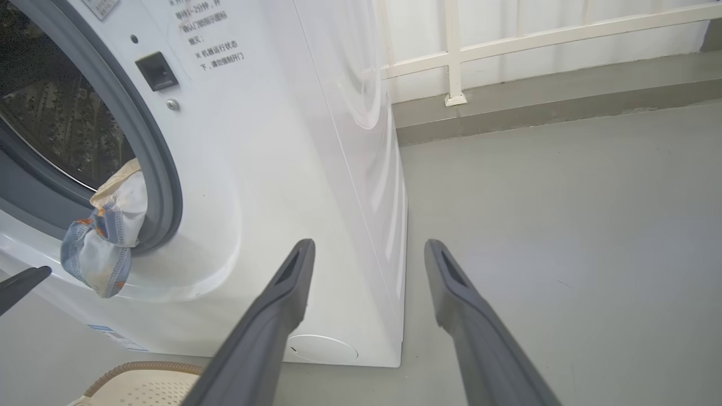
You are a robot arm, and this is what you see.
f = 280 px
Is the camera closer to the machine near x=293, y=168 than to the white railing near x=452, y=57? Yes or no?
yes
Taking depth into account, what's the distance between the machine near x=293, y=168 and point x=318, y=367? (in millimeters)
Roughly 386 millimeters.
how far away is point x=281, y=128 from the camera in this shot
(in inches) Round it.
7 inches.
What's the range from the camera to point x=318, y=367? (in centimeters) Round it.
I'd estimate 45 centimeters.
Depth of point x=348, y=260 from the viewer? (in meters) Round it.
The camera is 0.25 meters from point x=348, y=260.
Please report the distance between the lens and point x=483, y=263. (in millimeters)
I'd estimate 518 millimeters.
